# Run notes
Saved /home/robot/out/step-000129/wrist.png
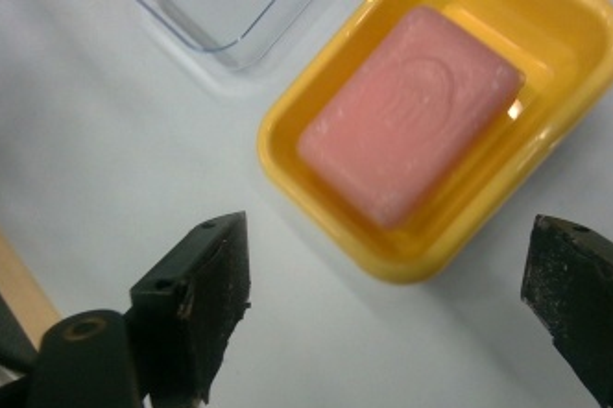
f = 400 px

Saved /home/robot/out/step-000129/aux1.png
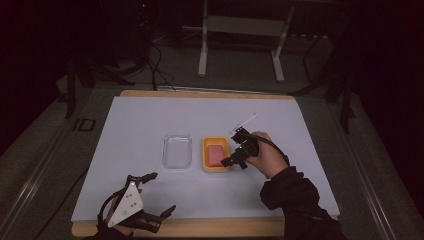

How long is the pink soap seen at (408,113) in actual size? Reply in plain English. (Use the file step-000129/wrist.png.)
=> It's 7.5 cm long.
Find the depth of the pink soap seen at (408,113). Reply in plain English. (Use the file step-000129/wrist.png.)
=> Its depth is about 14.6 cm.
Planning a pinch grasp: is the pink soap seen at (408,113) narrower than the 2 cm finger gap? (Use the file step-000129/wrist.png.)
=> nope
